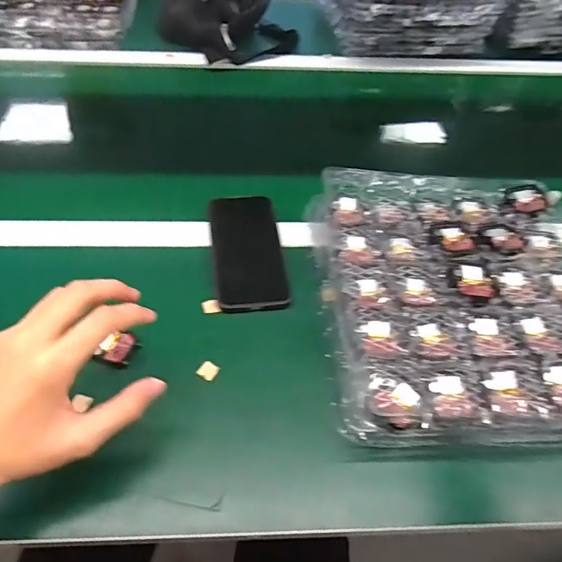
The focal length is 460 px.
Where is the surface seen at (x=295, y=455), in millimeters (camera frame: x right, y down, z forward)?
(13, 155, 401)

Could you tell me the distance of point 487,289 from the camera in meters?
0.44

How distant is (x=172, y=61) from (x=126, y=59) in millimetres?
82

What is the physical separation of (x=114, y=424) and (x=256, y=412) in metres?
0.14

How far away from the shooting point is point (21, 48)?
0.78m

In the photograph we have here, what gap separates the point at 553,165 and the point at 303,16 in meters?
0.72

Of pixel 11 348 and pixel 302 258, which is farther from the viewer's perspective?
pixel 302 258

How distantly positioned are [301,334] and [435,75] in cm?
73.3

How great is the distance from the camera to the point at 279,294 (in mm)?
477

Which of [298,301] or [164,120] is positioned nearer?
[298,301]

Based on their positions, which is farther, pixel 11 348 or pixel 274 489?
pixel 274 489

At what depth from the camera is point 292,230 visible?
0.53m

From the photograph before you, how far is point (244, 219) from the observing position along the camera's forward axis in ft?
1.75

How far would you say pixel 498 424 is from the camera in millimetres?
379

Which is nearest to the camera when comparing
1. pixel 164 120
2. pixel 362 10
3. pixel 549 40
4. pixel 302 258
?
pixel 302 258

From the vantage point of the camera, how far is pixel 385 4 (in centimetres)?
79.3

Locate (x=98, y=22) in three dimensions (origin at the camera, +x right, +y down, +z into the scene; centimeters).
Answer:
(-32.2, -45.2, 81.2)

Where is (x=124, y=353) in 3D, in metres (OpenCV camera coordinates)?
(-0.146, 0.069, 0.419)

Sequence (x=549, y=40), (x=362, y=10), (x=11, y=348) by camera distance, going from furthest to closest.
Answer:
1. (x=549, y=40)
2. (x=362, y=10)
3. (x=11, y=348)

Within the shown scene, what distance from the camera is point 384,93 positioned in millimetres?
981

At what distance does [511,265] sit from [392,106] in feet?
2.13

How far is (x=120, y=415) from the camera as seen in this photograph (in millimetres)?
308

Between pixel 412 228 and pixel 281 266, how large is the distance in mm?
144
